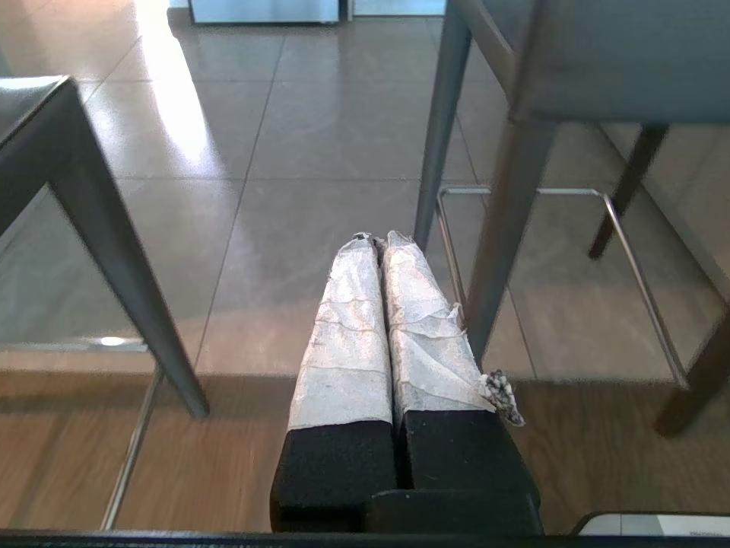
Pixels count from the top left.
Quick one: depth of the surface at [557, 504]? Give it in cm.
74.5 cm or so.
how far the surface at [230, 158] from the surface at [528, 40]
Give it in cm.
The distance is about 111.0 cm.
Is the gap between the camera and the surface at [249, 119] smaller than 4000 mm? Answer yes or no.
Yes
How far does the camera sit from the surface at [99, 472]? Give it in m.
Approximately 0.740 m.
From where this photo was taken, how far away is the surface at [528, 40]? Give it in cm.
Close to 41.0 cm.
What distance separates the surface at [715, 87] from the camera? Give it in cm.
Maybe 42.3 cm.
